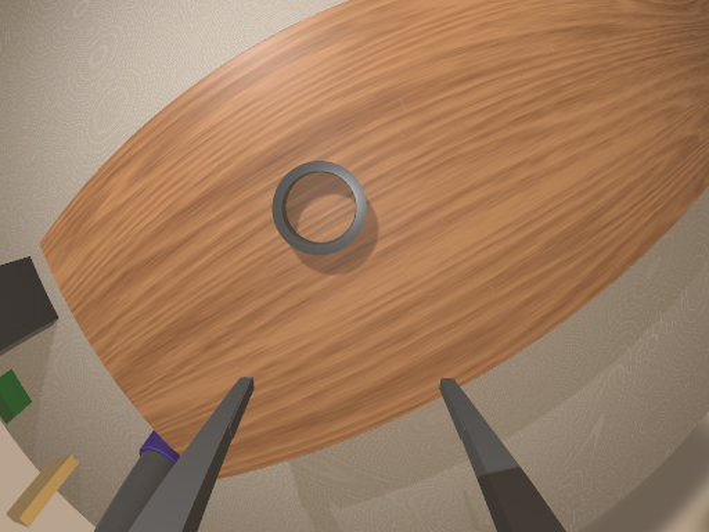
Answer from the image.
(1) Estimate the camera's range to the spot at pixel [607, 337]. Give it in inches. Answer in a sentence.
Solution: Relative to the camera, the spot at pixel [607, 337] sits at a depth of 54.7 in.
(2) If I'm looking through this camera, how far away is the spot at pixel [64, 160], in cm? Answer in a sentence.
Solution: The estimated depth of the spot at pixel [64, 160] from the camera is 106.0 cm.
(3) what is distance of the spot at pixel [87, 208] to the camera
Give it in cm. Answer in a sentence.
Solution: The range from the camera to the spot at pixel [87, 208] is 31.4 cm.
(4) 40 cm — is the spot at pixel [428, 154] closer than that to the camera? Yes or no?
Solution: Yes.
